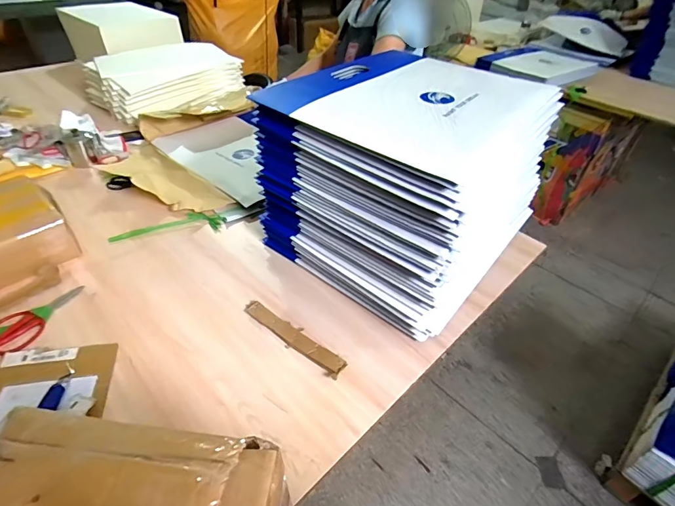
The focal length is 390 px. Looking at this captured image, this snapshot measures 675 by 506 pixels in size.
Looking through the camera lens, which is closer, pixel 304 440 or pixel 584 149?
pixel 304 440

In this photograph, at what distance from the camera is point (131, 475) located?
367mm

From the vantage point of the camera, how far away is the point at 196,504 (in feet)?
1.16

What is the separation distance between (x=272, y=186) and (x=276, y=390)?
42.5 cm

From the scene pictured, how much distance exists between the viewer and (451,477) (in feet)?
4.42

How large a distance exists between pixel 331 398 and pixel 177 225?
0.62 metres

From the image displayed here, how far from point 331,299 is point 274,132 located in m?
0.37

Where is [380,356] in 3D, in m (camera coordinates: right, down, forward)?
(0.085, 0.205, 0.773)

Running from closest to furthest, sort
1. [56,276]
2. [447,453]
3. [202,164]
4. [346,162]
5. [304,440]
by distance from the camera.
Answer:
[304,440] < [346,162] < [56,276] < [202,164] < [447,453]

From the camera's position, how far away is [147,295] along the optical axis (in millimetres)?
839

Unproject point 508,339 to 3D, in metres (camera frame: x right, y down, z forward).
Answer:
(0.806, 0.406, 1.835)

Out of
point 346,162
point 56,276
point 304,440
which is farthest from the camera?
point 56,276

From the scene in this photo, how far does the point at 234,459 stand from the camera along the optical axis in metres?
0.39

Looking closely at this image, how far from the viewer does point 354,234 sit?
2.584 feet

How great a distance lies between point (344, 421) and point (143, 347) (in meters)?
0.40

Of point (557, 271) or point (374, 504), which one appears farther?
point (557, 271)

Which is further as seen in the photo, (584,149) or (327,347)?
(584,149)

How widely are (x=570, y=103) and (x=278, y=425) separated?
2006mm

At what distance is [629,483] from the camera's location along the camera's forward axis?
4.266 ft

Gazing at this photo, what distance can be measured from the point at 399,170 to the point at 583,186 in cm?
219.9

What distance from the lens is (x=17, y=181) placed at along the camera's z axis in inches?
36.90

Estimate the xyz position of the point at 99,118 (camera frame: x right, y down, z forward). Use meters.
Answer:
(-0.904, -0.508, 1.479)

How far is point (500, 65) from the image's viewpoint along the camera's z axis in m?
1.83
